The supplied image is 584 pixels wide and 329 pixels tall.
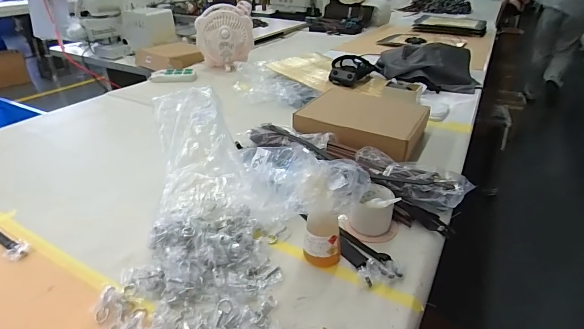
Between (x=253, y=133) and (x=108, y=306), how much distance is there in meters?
0.533

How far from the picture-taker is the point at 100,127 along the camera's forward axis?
3.792ft

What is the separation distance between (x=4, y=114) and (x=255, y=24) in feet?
5.139

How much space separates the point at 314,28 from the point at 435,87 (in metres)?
1.306

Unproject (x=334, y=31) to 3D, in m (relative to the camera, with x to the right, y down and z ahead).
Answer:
(0.293, -0.914, 2.365)

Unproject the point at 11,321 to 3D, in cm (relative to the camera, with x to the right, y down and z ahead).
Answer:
(-42.7, 23.9, 52.4)

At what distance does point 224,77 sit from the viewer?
1.561 meters

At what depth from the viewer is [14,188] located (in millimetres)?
902

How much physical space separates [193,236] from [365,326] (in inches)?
12.49

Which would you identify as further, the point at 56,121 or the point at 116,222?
the point at 56,121

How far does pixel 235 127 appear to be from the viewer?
1212 mm

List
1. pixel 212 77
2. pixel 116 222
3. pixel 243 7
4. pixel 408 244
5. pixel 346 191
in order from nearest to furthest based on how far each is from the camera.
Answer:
pixel 346 191, pixel 408 244, pixel 116 222, pixel 212 77, pixel 243 7

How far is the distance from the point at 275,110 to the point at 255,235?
625 millimetres

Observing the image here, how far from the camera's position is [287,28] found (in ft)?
8.020

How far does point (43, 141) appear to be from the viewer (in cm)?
101.6

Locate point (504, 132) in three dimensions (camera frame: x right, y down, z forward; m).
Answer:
(1.119, -0.170, 1.809)

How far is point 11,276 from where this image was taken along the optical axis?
0.590 m

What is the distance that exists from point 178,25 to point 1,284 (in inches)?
86.15

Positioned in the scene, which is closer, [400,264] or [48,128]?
[400,264]

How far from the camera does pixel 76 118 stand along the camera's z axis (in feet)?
3.817

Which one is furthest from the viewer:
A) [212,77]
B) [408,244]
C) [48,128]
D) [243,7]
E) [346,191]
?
[243,7]

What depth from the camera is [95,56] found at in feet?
6.609

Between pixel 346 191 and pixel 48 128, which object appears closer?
pixel 346 191
